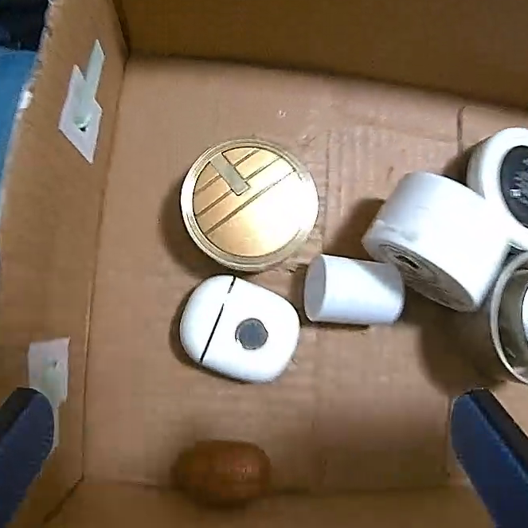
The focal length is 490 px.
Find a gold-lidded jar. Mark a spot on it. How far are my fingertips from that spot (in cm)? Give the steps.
Where the fingertips would meet: at (248, 370), depth ≈ 13.1 cm
Gold-lidded jar: at (251, 206), depth ≈ 23.0 cm
Ahead = object depth − fingertip depth = 23.0 − 13.1 = 9.9 cm
Right of the fingertips ≈ 0.1 cm
Down from the fingertips ≈ -5.2 cm
Distance = √(ahead² + right² + down²) = √(9.9² + 0.1² + (-5.2)²) = 11.2 cm
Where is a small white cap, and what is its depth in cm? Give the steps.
Location: (354, 291)
Opposite edges: (352, 325), (356, 259)
Size in the image = √((356 − 352)² + (325 − 259)²) = 66 px
Real size ≈ 3.2 cm
Depth = focal length × real size / size in the image = 490 × 3.2 / 66 = 23.8 cm
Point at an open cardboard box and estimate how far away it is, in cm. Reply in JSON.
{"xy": [406, 19], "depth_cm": 21.7}
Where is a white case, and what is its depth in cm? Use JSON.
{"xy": [239, 331], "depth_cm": 22.7}
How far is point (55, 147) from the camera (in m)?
0.183
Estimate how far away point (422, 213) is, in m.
0.211
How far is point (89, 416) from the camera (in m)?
0.238
